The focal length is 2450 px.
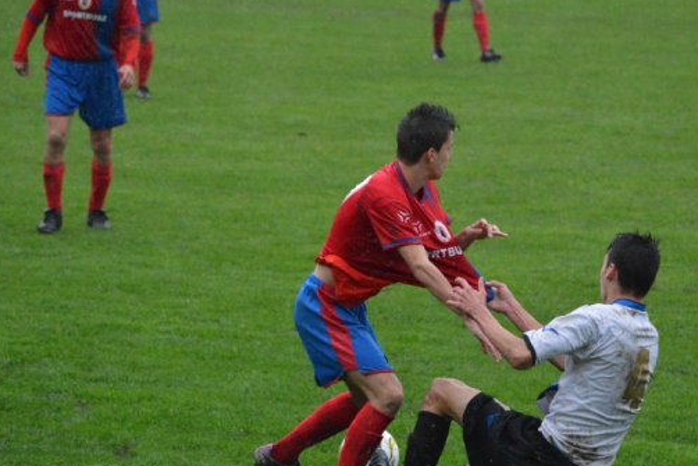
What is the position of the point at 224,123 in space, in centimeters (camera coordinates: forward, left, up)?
(2858, 145, 128)

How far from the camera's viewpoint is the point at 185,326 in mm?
16747

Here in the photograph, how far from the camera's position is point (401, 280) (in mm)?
11496

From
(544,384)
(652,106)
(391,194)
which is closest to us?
(391,194)

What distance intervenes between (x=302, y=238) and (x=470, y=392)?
1013 centimetres

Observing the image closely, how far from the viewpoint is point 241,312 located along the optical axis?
17.4 m

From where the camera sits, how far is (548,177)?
2478cm

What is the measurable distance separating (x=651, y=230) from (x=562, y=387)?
11.3 m

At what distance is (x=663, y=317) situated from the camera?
17.5 meters

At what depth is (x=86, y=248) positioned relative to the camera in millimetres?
20000

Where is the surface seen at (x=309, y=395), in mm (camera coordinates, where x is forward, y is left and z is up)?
(14523, 235, -965)

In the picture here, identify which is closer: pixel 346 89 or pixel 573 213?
pixel 573 213

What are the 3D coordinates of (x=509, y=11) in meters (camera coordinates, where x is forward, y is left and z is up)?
(45.62, -2.99, 4.12)

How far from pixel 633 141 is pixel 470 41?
12.9 m

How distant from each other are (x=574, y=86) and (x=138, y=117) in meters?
7.08

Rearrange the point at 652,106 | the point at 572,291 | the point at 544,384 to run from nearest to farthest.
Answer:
1. the point at 544,384
2. the point at 572,291
3. the point at 652,106

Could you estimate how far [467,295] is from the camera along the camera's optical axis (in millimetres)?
10090

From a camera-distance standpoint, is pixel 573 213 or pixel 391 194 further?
pixel 573 213

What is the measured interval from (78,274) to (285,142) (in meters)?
8.63

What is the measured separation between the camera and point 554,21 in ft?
144

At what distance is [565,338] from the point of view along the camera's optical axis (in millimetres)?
9734

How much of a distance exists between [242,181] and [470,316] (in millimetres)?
14206
